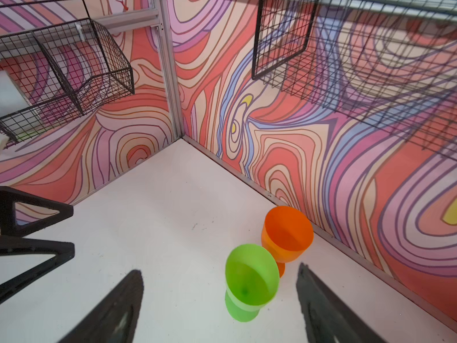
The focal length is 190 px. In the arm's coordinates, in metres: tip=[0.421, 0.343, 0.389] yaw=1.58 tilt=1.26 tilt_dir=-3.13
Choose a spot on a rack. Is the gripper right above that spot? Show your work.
Rack: pixel (399, 64)
Going straight down, the gripper lands: below the image
Error right in the image ≈ 0.279 m
Error up in the image ≈ 0.277 m
Image right, in the arm's axes = (cos(yaw), sin(yaw)) = (cos(1.58), sin(1.58)) = (-0.009, 1.000)
Image up, in the arm's axes = (-sin(yaw), cos(yaw)) = (-1.000, -0.009)
Move = error right × image right + error up × image up = 0.279 × (-0.009, 1.000) + 0.277 × (-1.000, -0.009) = (-0.280, 0.277) m
Goal = tip + move = (0.421, 0.343) + (-0.280, 0.277) = (0.141, 0.620) m
Distance to move = √((-0.280)² + 0.277²) = 0.394 m
Lined up (within 0.02 m)? 0.394 ≥ 0.02, so no
